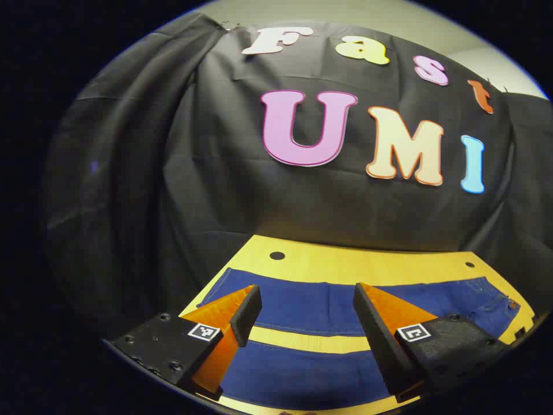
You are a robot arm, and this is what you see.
**Tell me the distance between the camera and the yellow desk located at (x=344, y=265). Roughly is fine.**
around 0.54 m

**Tell me the distance between the camera and the spot at pixel (x=273, y=144). Roughly is fine.**
around 0.61 m

**Tell me the distance between the camera and the spot at pixel (x=396, y=243). Roughly is fine.**
around 0.59 m

**Tell me the distance between the camera and the spot at pixel (x=200, y=221). Roughly is fine.**
around 0.77 m

**Tell me the distance between the camera and the spot at pixel (x=290, y=174). Roughly is fine.**
around 0.63 m

**Tell me the distance between the camera and the spot at pixel (x=276, y=250). Roughly is fine.**
around 0.65 m

**In terms of distance from the camera, by what margin does the spot at pixel (x=424, y=268) exceed the spot at pixel (x=398, y=319)? Roughly is fine.**
around 0.39 m

